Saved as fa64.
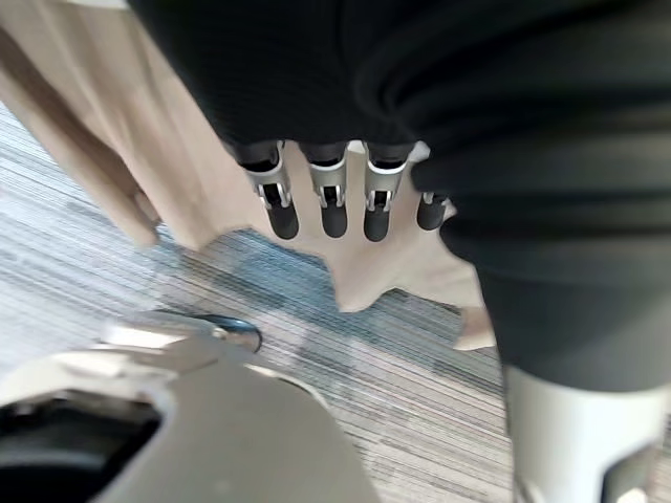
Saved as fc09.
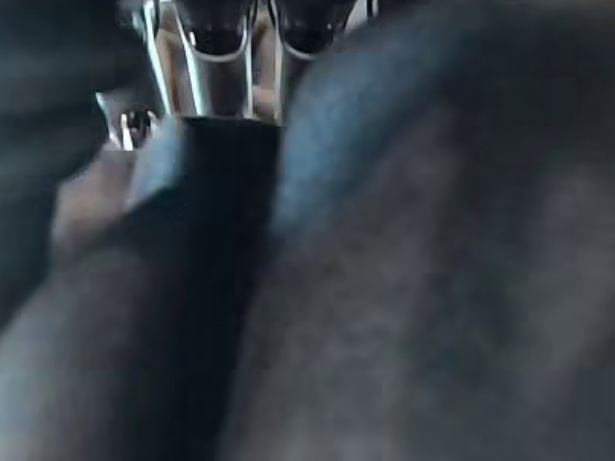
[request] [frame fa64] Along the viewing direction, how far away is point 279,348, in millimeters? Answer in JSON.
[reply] {"value_mm": 550}
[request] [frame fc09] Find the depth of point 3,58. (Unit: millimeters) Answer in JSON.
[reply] {"value_mm": 49}
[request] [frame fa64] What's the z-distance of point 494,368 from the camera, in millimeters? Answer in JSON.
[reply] {"value_mm": 617}
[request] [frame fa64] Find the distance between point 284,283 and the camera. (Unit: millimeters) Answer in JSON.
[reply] {"value_mm": 560}
